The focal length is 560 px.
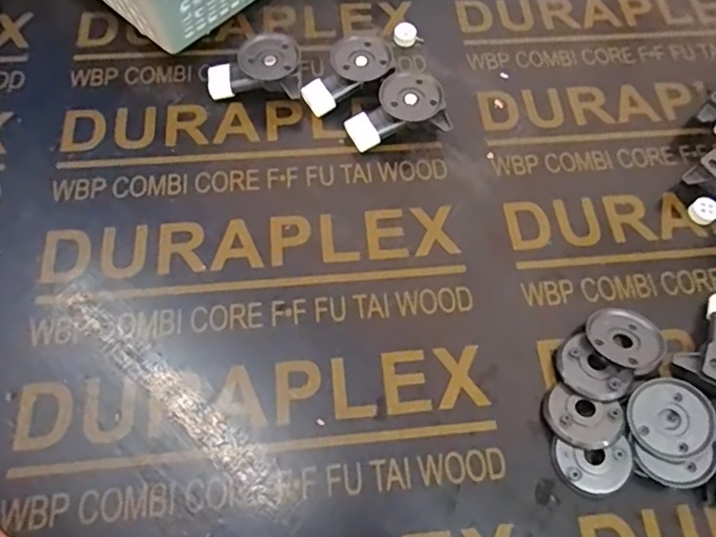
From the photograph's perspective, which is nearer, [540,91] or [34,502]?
[34,502]

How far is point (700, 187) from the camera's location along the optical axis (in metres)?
0.38

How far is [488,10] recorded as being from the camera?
0.46 meters

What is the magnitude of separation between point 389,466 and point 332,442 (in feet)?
0.11

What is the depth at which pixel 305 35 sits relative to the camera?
440mm

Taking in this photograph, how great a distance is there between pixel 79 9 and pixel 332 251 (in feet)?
0.95

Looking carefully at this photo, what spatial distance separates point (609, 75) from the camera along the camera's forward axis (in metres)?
0.43

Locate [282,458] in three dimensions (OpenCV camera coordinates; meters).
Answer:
(-0.041, 0.103, 0.304)

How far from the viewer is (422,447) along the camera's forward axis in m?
0.31

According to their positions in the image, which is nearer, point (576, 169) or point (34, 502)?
point (34, 502)

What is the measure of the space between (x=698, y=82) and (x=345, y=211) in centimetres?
29.8

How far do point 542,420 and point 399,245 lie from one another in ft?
0.45

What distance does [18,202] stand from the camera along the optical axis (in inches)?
14.26

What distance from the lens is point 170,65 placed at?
0.41 metres

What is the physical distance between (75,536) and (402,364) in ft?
0.63

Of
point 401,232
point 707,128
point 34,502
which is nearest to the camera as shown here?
point 34,502

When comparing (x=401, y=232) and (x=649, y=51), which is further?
(x=649, y=51)

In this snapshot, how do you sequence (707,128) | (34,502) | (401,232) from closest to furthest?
(34,502), (401,232), (707,128)

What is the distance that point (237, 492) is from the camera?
0.970 ft

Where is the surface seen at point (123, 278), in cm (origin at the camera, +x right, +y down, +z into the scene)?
(-14.5, 0.6, 34.6)

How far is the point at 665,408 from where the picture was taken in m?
0.31

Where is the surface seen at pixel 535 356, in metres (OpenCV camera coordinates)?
(0.107, 0.053, 0.335)

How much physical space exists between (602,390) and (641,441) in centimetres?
3.3
